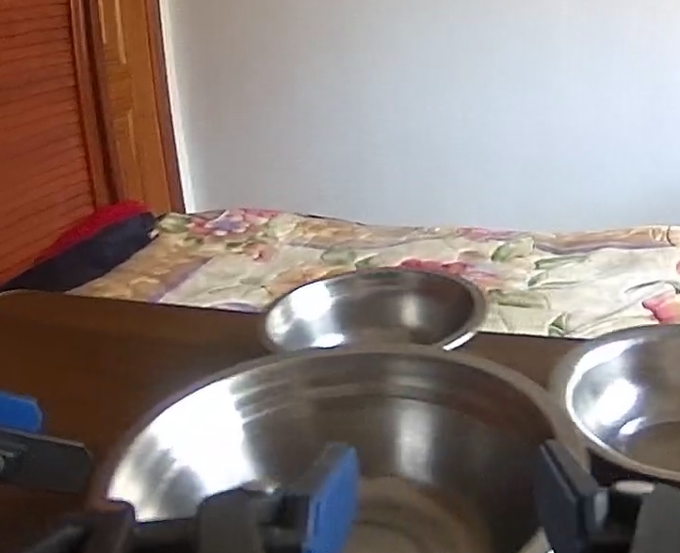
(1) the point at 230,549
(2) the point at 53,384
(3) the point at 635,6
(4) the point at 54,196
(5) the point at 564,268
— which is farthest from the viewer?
(3) the point at 635,6

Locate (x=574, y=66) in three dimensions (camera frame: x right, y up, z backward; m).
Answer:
(0.673, 0.624, -1.902)

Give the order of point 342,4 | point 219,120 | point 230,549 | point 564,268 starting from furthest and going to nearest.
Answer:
point 219,120, point 342,4, point 564,268, point 230,549

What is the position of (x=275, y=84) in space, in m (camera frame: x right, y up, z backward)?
(-0.233, 0.654, -2.330)

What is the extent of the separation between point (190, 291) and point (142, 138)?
4.219 feet

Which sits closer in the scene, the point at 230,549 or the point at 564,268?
the point at 230,549

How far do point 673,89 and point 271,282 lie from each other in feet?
4.309

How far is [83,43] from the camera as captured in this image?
4.423 ft

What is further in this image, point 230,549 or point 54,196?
point 54,196

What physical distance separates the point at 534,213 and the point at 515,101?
35.7cm

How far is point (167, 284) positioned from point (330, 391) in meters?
1.009

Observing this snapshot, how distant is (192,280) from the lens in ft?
4.213

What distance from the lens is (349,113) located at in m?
2.256

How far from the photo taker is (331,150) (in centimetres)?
232.9

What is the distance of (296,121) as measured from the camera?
2346mm

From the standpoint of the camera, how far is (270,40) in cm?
227.7

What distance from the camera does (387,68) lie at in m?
2.145

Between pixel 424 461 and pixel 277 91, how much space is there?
7.165 feet

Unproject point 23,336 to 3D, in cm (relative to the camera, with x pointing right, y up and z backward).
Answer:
(-26.1, -4.6, -52.7)

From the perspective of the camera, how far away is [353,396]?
0.301 meters

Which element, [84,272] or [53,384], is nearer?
[53,384]

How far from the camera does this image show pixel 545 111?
198.6 centimetres

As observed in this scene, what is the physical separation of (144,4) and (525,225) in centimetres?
151.0
